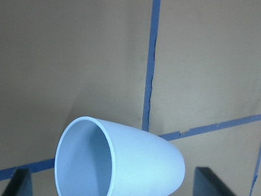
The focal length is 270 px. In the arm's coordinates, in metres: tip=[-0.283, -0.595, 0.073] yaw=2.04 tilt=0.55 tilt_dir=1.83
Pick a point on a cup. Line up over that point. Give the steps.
Cup: pixel (135, 173)
Going straight down, the gripper lands at: (65, 135)
Offset right in the picture ≈ 0.025 m
Offset up in the picture ≈ -0.011 m
Picture right, in the arm's axes = (cos(yaw), sin(yaw)) = (cos(2.04), sin(2.04)) = (-0.452, 0.892)
Picture up, in the arm's axes = (-sin(yaw), cos(yaw)) = (-0.892, -0.452)
Move = offset right × picture right + offset up × picture up = 0.025 × (-0.452, 0.892) + (-0.011) × (-0.892, -0.452) = (-0.001, 0.027) m
Target = tip + move = (-0.283, -0.595) + (-0.001, 0.027) = (-0.284, -0.568) m
Length of the move = √((-0.001)² + 0.027²) = 0.027 m
Already lined up (within 0.02 m)? 0.027 ≥ 0.02, so no
